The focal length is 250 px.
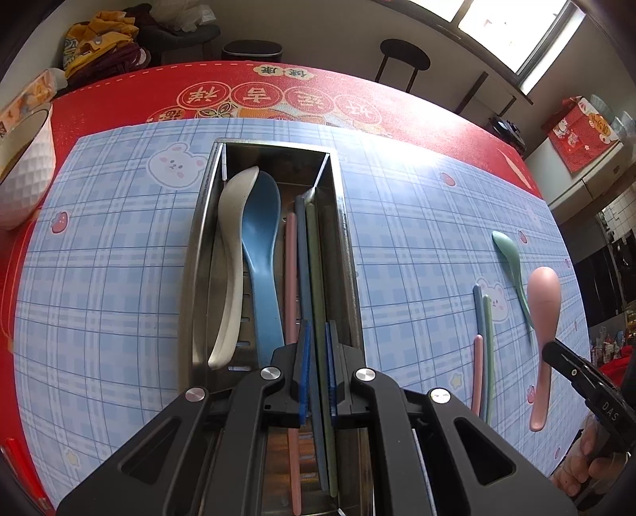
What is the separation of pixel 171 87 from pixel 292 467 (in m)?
0.447

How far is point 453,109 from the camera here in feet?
3.537

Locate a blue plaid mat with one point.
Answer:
(99, 278)

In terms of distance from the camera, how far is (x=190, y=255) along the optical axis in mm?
120

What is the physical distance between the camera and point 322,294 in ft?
0.540

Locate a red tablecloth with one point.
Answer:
[119, 91]

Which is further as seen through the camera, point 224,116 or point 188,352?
point 224,116

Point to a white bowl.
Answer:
[24, 167]

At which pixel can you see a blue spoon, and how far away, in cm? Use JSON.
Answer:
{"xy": [260, 246], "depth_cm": 15.9}

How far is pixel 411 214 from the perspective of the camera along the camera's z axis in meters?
0.232

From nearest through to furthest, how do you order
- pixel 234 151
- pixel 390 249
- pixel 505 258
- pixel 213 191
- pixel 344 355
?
1. pixel 344 355
2. pixel 213 191
3. pixel 234 151
4. pixel 390 249
5. pixel 505 258

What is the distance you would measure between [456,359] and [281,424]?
17.9 centimetres

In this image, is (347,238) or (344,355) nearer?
(344,355)

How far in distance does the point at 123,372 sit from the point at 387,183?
11.30 inches

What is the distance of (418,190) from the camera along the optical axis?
253mm

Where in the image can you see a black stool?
[404,56]

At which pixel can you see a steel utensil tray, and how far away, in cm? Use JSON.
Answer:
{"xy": [199, 254], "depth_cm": 12.2}

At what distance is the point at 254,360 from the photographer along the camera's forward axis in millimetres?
143

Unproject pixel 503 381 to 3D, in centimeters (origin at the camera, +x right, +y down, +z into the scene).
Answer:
(20.1, 12.6, 18.2)

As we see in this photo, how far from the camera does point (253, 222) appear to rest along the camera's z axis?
162 millimetres

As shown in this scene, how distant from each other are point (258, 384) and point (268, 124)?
0.256 metres

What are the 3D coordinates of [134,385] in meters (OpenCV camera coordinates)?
(-0.118, 0.079, 0.113)

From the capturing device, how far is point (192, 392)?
64 mm
